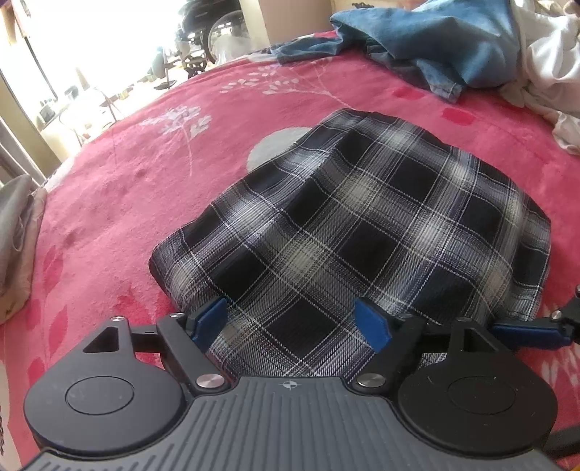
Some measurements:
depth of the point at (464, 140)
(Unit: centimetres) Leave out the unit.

23.7

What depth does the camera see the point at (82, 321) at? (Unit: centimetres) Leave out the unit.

20.0

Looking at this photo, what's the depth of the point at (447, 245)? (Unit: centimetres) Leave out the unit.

13.6

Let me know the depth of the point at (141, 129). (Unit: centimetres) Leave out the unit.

37.4

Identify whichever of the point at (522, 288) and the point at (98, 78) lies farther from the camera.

point at (98, 78)

